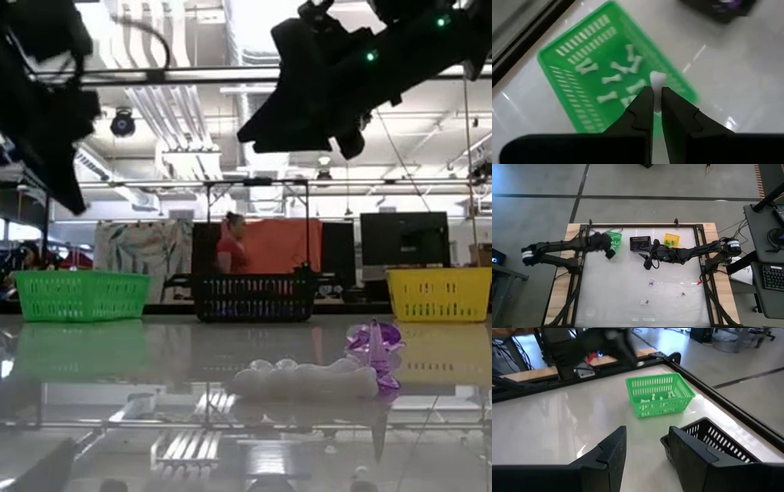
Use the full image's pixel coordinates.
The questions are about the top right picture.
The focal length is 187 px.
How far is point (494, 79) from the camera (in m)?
0.27
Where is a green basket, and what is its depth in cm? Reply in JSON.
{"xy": [572, 49], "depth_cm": 23.4}
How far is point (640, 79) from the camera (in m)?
0.24
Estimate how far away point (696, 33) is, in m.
0.25
